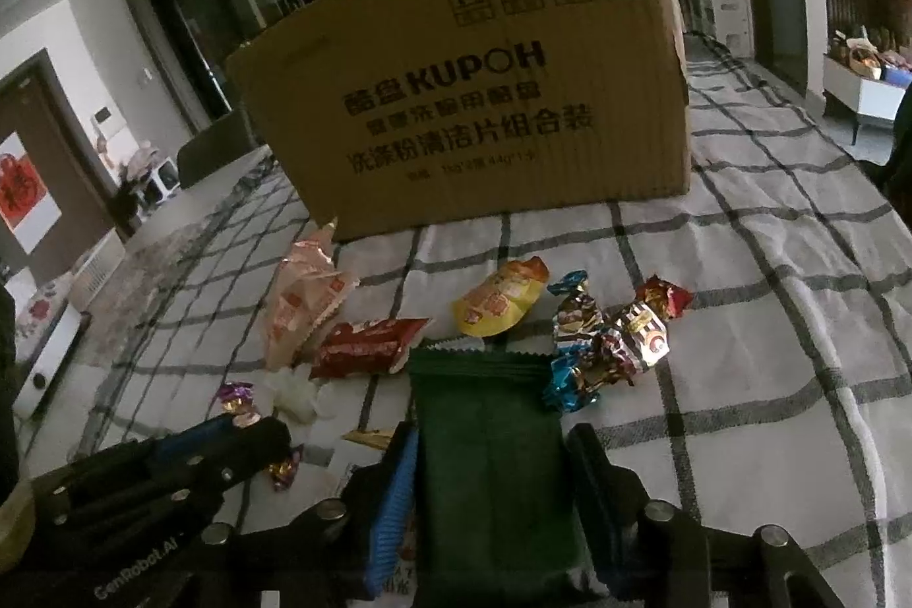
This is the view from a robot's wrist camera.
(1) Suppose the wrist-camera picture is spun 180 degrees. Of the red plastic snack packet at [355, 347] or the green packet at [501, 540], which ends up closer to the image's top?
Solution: the green packet
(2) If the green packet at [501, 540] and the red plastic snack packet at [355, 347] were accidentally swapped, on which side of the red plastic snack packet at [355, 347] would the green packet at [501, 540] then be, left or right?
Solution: left
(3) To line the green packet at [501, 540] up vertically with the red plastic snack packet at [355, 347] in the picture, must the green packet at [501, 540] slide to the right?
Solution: no
